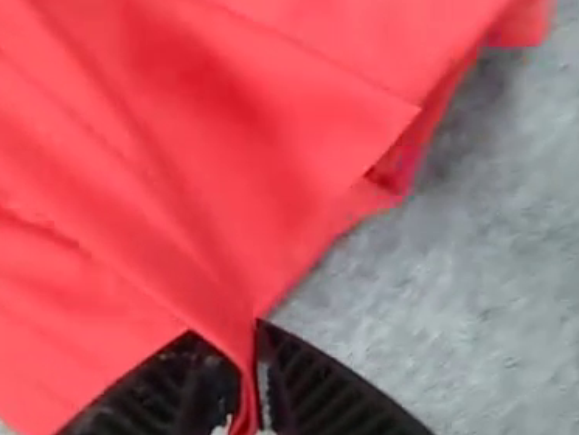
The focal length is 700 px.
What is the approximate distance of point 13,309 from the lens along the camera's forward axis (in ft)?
0.71

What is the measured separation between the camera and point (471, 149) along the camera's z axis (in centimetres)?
22.6

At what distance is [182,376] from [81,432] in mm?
22

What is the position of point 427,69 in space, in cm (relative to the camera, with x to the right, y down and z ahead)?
(3.7, -4.0, 18.9)

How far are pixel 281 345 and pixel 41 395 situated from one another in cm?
12.5

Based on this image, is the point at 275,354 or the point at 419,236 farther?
the point at 419,236

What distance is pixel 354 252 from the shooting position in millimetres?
234

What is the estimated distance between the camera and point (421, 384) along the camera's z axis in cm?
25.1

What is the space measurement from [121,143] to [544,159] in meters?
0.13

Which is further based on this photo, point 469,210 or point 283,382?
point 469,210

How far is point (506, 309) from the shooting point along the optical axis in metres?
0.24

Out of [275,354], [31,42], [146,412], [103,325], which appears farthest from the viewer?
[103,325]

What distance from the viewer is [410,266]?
23.7cm

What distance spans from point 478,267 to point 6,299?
15.2cm

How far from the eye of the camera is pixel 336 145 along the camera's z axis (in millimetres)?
190

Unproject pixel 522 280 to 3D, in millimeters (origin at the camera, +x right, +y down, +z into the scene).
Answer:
(79, 21, 240)

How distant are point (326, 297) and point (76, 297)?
0.08m

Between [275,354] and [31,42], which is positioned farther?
[31,42]

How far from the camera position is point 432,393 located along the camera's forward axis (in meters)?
0.25

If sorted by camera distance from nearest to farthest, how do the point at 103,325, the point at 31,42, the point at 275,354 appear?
1. the point at 275,354
2. the point at 31,42
3. the point at 103,325

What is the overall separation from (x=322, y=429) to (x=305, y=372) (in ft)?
0.06

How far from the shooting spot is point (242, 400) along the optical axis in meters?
0.13

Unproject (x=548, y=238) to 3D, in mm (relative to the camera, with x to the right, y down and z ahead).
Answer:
(87, 7, 236)
